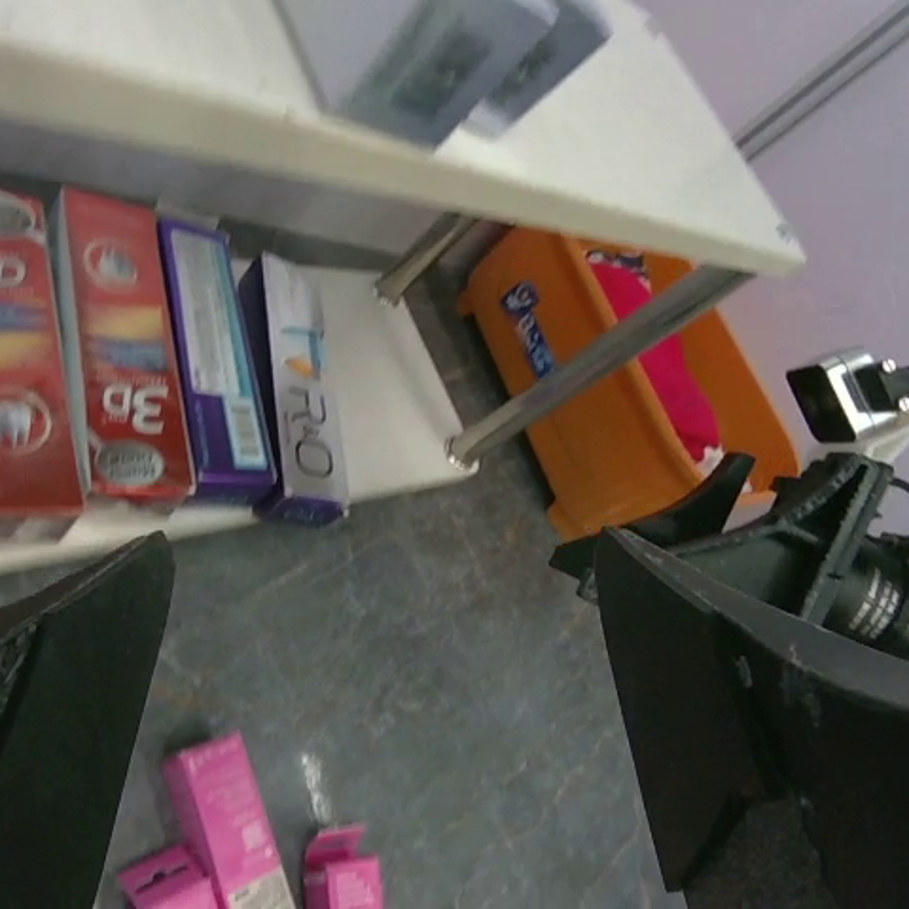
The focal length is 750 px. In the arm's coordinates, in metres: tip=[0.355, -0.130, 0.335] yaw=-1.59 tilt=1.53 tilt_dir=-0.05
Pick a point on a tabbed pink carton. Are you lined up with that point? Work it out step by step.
Tabbed pink carton: at (213, 784)
Spot straight below the gripper: (60, 773)
Gap right in the image ≈ 0.096 m
Gap up in the image ≈ 0.021 m
Image right, in the arm's axes = (cos(yaw), sin(yaw)) = (cos(-1.59), sin(-1.59)) = (-0.019, -1.000)
Image up, in the arm's axes = (-sin(yaw), cos(yaw)) = (1.000, -0.019)
Move = gap right × image right + gap up × image up = 0.096 × (-0.019, -1.000) + 0.021 × (1.000, -0.019) = (0.019, -0.096) m
Goal = tip + move = (0.355, -0.130) + (0.019, -0.096) = (0.374, -0.226) m
Length of the move = √(0.019² + (-0.096)²) = 0.098 m
Lined up (within 0.02 m)? 0.098 ≥ 0.02, so no
